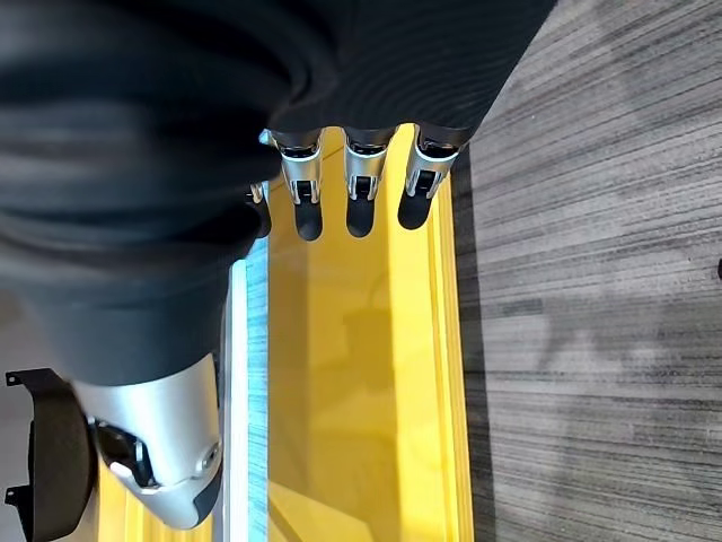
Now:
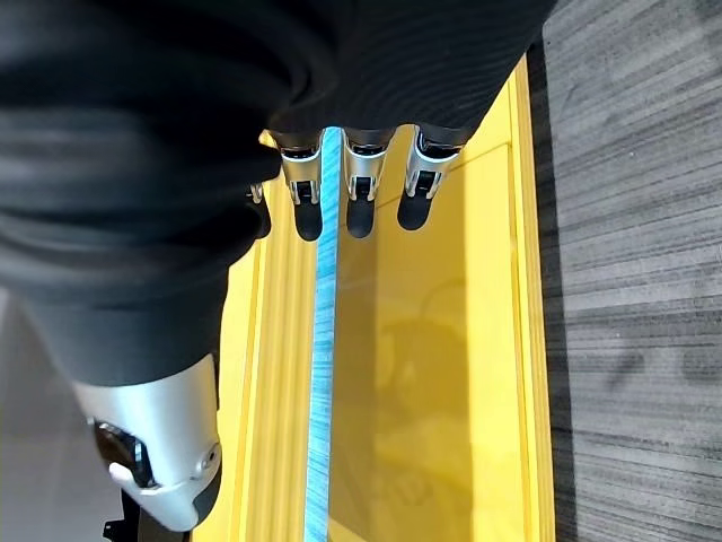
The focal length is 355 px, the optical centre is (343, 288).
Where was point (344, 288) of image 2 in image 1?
[275, 260]
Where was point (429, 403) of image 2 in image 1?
[358, 355]
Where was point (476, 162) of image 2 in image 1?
hidden
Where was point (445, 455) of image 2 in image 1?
[373, 401]
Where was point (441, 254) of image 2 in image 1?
hidden
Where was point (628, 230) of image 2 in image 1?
[530, 188]
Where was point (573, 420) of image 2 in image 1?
[485, 362]
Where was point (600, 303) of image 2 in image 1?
[507, 255]
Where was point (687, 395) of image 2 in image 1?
[577, 330]
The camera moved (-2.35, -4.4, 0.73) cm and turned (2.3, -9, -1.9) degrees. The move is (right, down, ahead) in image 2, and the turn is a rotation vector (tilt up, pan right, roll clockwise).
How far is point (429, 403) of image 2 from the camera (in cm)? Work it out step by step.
In image 1: (358, 355)
Lens distortion: small
Corrected for the turn = (358, 355) rotated by (-2.3, 9, 1.9) degrees = (413, 373)
Shift in y = 373 - 403 = -30 px
Pixels from centre = 373 - 288 = 85 px
Depth = (focal length * move down - pixels from centre * move ahead) / shift = (355 * (-4.4) - 85 * 0.73) / (-30) = (-1562 - 62.05) / (-30) = -1624.05 / (-30) = 54.1 cm
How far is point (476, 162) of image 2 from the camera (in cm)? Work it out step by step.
In image 1: hidden, so can't triangulate
Estimated depth ≈ 53.8 cm
